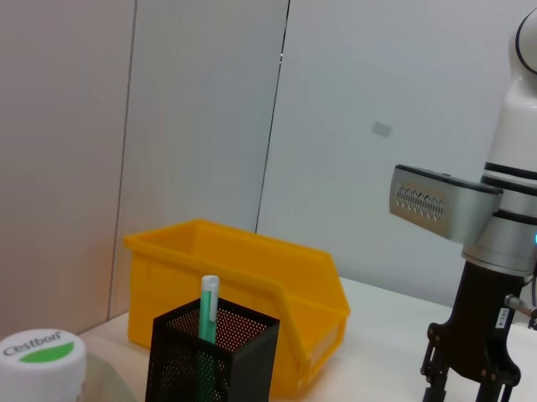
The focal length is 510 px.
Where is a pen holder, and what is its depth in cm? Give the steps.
Location: (210, 359)
Edge pixels: (151, 350), (274, 350)
Apparent size = 274 − 151 = 123 px
Actual size ≈ 9.5 cm
Distance from the camera = focal length × actual size ÷ apparent size = 510 × 9.5 ÷ 123 = 39.4 cm
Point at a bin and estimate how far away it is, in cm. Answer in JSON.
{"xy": [251, 275], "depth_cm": 47.5}
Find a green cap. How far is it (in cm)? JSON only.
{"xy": [42, 354], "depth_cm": 18.4}
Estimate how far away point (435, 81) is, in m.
0.836
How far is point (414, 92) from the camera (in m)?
0.848
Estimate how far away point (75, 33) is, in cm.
46.9
